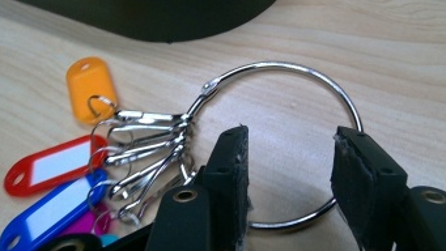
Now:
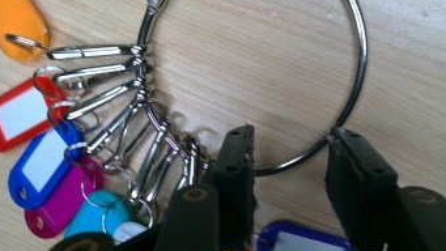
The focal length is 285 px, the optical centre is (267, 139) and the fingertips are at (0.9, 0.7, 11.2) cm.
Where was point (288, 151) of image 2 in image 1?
[301, 209]
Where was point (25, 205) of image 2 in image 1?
out of view
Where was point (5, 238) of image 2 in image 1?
out of view
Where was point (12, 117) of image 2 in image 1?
[49, 166]
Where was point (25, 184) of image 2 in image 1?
[22, 232]
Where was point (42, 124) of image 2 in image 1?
[76, 171]
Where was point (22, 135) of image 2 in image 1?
[50, 181]
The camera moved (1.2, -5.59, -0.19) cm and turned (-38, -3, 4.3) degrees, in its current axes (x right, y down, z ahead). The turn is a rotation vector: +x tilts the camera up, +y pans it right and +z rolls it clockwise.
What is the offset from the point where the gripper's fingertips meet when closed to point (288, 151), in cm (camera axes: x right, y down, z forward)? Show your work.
Match in image 1: (301, 209)
Lens distortion: small
Without the rotation = (301, 209) rotated by (38, 3, -4.3) degrees = (318, 7)
Disparity in y = 7 - 151 = -144 px
Pixels from centre = 7 - 139 = -132 px
Depth = (focal length * move down - pixels from centre * move ahead) / disparity = (285 * (-5.59) - (-132) * (-0.19)) / (-144) = (-1593.15 - 25.08) / (-144) = -1618.23 / (-144) = 11.2 cm
Right of the camera = (x - centre x) * depth / focal length = (288 - 267) * 11.2 / 285 = 0.8 cm
Down from the camera = (y - centre y) * depth / focal length = (151 - 139) * 11.2 / 285 = 0.5 cm
Offset = (right, down, depth) - fingertips = (0.8, 0.5, 11.2) - (0.9, 0.7, 11.2) = (-0.1, -0.2, 0.0) cm
Between the fingers? yes
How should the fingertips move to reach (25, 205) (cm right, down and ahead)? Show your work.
Match in image 1: out of view, so can't triangulate
Estimated depth ~ 12.4 cm
Right of the camera = (x - centre x) * depth / focal length = (25 - 267) * 12.4 / 285 = -10.5 cm
Down from the camera = (y - centre y) * depth / focal length = (205 - 139) * 12.4 / 285 = 2.9 cm
Offset = (right, down, depth) - fingertips = (-10.5, 2.9, 12.4) - (0.9, 0.7, 11.2) = (-11.4, 2.2, 1.2) cm
Between the fingers? no
